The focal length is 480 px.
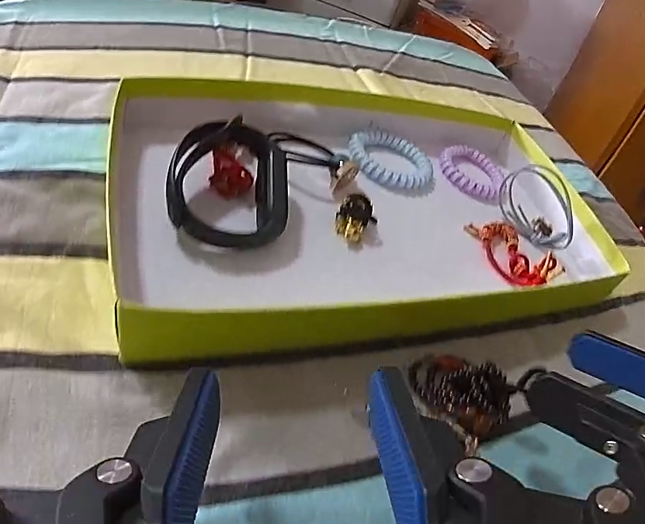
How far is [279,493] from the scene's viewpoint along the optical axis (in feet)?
0.483

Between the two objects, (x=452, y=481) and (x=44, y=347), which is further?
(x=44, y=347)

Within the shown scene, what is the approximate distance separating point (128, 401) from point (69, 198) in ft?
0.350

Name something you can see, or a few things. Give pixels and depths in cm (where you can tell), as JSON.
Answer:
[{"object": "black band", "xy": [227, 195]}, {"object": "red-gold charm", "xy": [514, 253], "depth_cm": 26.0}, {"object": "purple coil tie", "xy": [471, 169]}, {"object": "dark beaded bracelet", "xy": [459, 389]}, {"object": "blue coil tie", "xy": [391, 161]}, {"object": "green-rimmed tray", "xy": [351, 327], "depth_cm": 18.1}]

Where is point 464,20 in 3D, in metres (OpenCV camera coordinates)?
(0.501, -0.831, 1.452)

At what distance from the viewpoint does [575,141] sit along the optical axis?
3.778ft

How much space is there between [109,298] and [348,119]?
0.612 ft

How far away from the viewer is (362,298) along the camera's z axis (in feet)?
0.703

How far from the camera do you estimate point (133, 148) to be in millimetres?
235

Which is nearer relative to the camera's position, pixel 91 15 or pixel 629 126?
pixel 91 15

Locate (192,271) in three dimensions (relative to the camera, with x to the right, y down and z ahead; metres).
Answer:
(-0.055, 0.004, 0.195)

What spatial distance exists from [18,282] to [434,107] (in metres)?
0.273

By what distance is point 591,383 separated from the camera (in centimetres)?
22.3

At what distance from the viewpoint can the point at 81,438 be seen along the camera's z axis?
137 millimetres

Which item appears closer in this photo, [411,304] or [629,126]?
[411,304]

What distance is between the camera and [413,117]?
30.9cm

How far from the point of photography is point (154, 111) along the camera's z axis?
0.800 ft
